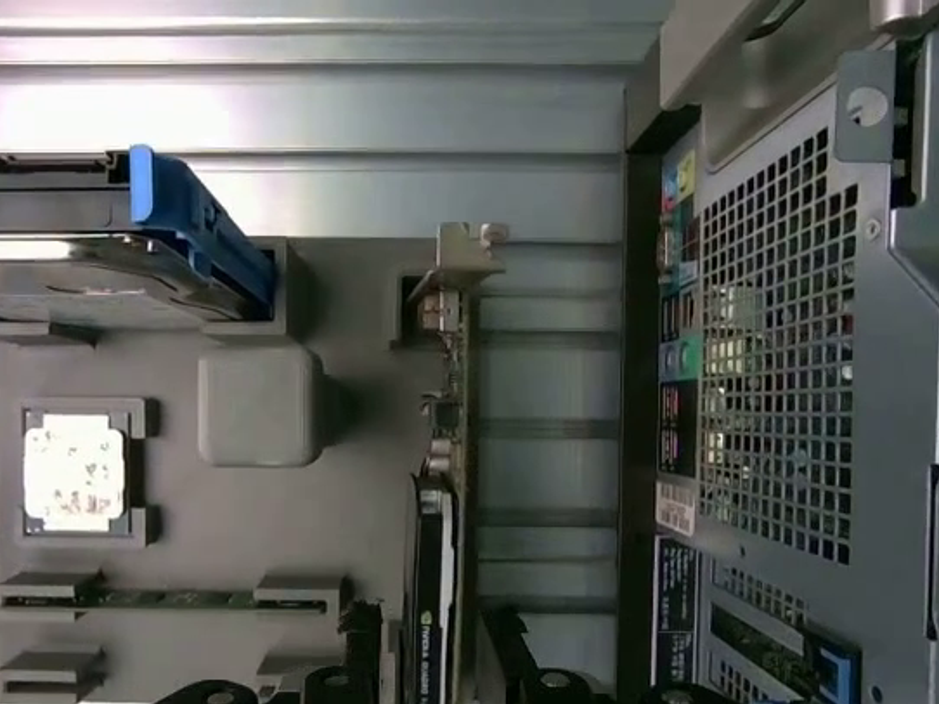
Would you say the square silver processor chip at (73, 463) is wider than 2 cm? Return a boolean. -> True
